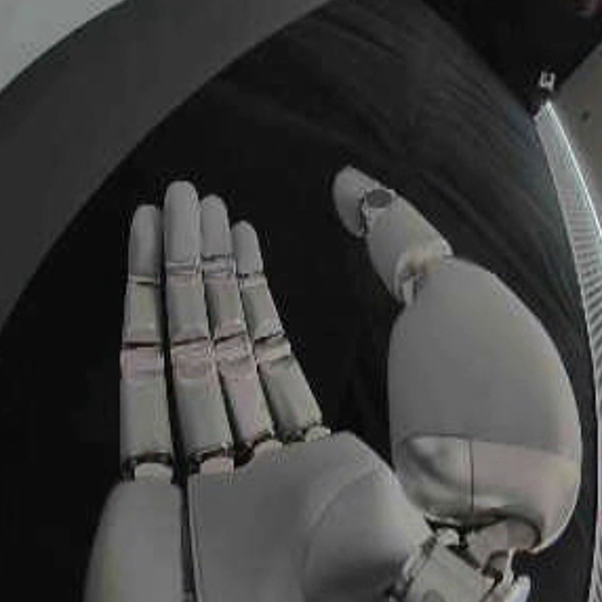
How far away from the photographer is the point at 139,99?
227mm

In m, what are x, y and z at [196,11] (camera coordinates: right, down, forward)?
(-0.114, -0.233, 0.219)

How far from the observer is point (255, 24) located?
341 mm

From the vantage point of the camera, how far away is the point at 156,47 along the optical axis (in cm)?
20.3

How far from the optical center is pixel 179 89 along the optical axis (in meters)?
0.28

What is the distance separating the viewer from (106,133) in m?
0.21

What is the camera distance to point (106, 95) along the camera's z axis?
7.18 inches

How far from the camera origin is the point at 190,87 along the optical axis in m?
0.30

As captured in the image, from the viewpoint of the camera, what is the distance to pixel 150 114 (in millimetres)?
257

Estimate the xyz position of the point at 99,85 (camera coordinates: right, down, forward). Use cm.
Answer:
(-16.6, -13.3, 16.9)

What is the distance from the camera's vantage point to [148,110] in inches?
9.82
